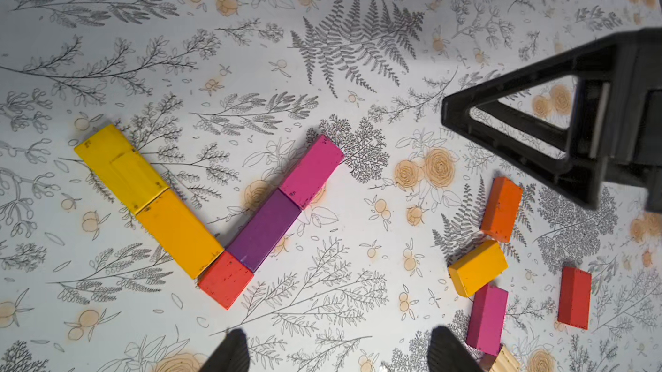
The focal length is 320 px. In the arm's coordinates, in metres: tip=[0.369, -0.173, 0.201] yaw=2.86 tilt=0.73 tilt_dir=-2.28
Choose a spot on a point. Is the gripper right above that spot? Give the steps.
Point: pixel (225, 280)
Spot straight below the gripper: (260, 270)
Error right in the image ≈ -0.025 m
Error up in the image ≈ -0.006 m
Image right, in the arm's axes = (cos(yaw), sin(yaw)) = (cos(2.86), sin(2.86)) = (-0.961, 0.278)
Image up, in the arm's axes = (-sin(yaw), cos(yaw)) = (-0.278, -0.961)
Move = error right × image right + error up × image up = -0.025 × (-0.961, 0.278) + (-0.006) × (-0.278, -0.961) = (0.026, -0.001) m
New position = tip + move = (0.369, -0.173) + (0.026, -0.001) = (0.395, -0.174) m
Distance to move = √(0.026² + (-0.001)²) = 0.026 m
Lined up (within 0.02 m)? 0.026 ≥ 0.02, so no
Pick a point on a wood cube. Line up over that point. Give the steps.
Wood cube: pixel (504, 367)
Spot straight below the gripper: (260, 270)
Error right in the image ≈ 0.243 m
Error up in the image ≈ -0.099 m
Image right, in the arm's axes = (cos(yaw), sin(yaw)) = (cos(2.86), sin(2.86)) = (-0.961, 0.278)
Image up, in the arm's axes = (-sin(yaw), cos(yaw)) = (-0.278, -0.961)
Move = error right × image right + error up × image up = 0.243 × (-0.961, 0.278) + (-0.099) × (-0.278, -0.961) = (-0.206, 0.163) m
New position = tip + move = (0.369, -0.173) + (-0.206, 0.163) = (0.163, -0.010) m
Distance to move = √((-0.206)² + 0.163²) = 0.263 m
Lined up before moving (within 0.02 m)? 0.263 ≥ 0.02, so no
